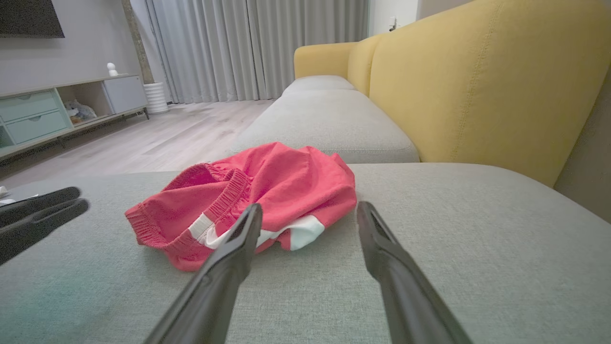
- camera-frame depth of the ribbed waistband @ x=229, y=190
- 24.5 cm, roughly.
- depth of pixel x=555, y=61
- 43.8 cm, roughly.
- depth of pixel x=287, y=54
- 332.7 cm, roughly.
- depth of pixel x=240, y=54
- 335.0 cm, roughly.
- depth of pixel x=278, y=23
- 315.4 cm, roughly.
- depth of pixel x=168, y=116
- 282.9 cm, roughly.
